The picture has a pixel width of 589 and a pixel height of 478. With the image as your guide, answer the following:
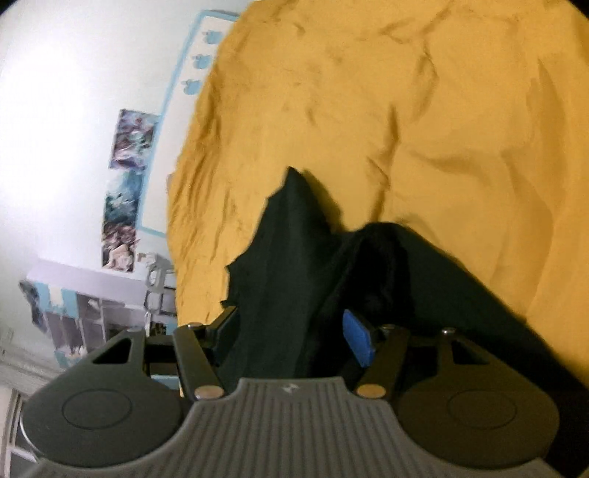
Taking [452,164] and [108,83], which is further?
[108,83]

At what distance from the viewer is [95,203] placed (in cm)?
160.6

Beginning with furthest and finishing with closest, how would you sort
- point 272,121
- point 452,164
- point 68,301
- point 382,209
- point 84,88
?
1. point 68,301
2. point 84,88
3. point 272,121
4. point 382,209
5. point 452,164

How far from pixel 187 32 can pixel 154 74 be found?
1.056 feet

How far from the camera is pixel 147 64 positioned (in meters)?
1.215

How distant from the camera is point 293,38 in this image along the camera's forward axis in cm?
52.2

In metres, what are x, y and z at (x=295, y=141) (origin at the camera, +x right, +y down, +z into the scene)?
(0.001, -0.141, 0.349)

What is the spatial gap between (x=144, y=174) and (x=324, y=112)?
1714 mm

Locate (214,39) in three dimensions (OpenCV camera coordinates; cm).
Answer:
(-46.5, -119.7, 120.7)

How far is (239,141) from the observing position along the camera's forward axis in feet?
2.880

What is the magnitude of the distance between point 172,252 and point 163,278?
368 millimetres

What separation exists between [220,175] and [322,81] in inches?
33.06

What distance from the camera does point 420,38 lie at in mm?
145

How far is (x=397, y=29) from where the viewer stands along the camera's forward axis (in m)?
0.170

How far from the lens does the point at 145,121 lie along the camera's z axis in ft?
4.663

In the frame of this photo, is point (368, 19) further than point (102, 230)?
No

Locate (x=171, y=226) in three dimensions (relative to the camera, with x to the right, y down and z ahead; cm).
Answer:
(-71.3, -12.2, 148.5)

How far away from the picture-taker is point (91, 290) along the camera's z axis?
171.0 cm

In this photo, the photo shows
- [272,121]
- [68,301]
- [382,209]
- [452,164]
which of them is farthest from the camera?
[68,301]

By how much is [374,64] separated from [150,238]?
202.1 centimetres

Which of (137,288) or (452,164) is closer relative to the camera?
(452,164)

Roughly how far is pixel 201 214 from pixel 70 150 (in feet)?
3.930

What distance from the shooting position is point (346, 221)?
8.60 inches
